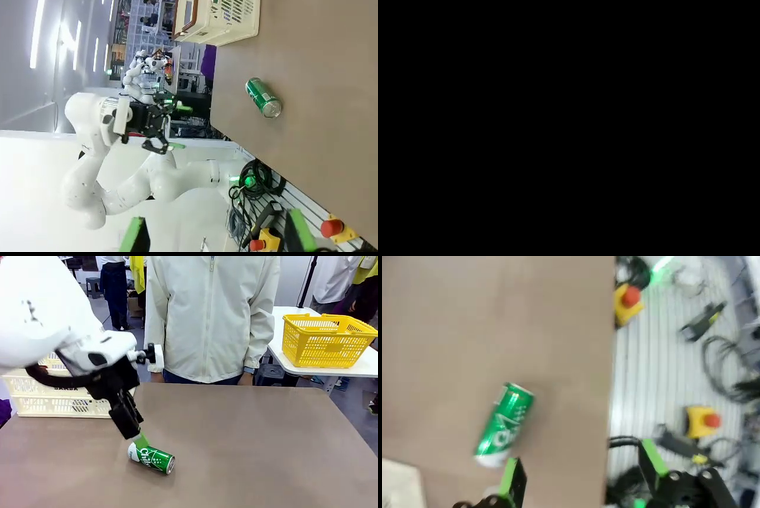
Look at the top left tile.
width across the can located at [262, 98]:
2 inches
